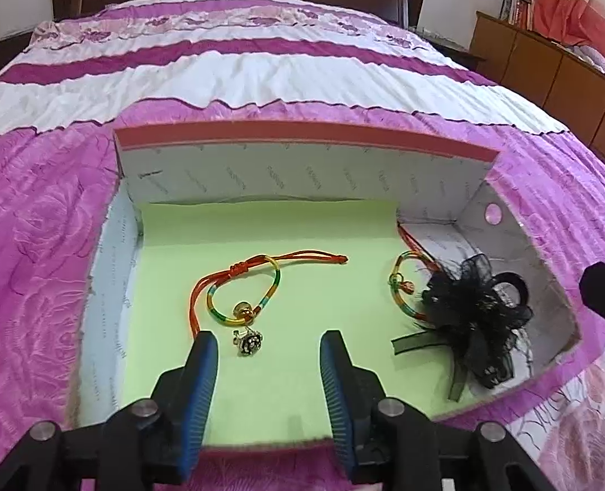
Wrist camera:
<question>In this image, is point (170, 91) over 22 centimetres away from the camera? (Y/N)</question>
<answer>Y.</answer>
